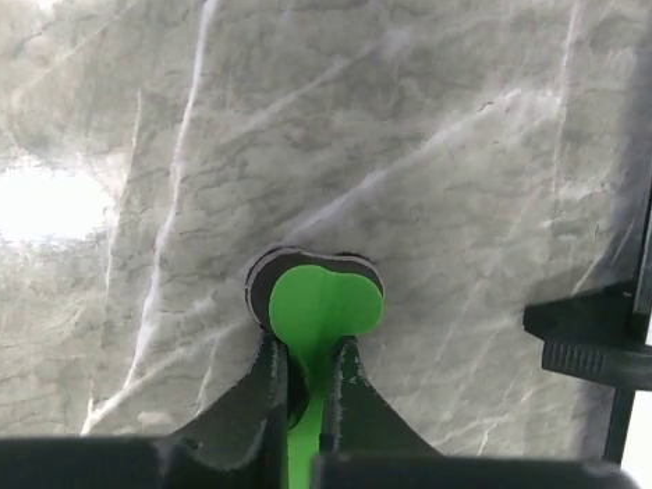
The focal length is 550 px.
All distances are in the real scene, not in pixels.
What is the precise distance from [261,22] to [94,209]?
0.190 ft

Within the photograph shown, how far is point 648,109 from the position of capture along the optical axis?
151 mm

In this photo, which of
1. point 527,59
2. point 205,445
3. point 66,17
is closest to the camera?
point 205,445

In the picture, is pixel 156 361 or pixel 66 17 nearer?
pixel 66 17

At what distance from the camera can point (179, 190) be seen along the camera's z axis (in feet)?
0.437

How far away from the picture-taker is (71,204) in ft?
0.424

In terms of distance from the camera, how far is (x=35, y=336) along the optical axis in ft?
0.458

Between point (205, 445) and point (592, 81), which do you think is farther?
point (592, 81)

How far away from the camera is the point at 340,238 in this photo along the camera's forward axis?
14.7 centimetres

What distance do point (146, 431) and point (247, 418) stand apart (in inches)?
3.39

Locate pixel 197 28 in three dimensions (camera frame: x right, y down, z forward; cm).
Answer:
(-2.8, -4.6, 12.1)

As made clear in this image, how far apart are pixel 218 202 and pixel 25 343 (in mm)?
62

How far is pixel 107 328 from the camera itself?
143 millimetres

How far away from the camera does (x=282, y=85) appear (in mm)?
129

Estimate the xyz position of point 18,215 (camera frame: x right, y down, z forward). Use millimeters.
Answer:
(-71, -7, 128)

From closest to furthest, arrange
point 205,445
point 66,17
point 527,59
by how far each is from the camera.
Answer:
point 205,445
point 66,17
point 527,59

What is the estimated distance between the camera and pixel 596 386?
0.192 metres

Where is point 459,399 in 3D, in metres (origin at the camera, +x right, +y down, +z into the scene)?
(0.045, 0.052, 0.180)

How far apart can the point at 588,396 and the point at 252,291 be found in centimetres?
13.4

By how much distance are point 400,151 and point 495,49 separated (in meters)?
0.034

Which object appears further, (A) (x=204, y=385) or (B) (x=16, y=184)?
(A) (x=204, y=385)

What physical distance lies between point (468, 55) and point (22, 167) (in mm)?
107

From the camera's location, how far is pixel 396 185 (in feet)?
0.475
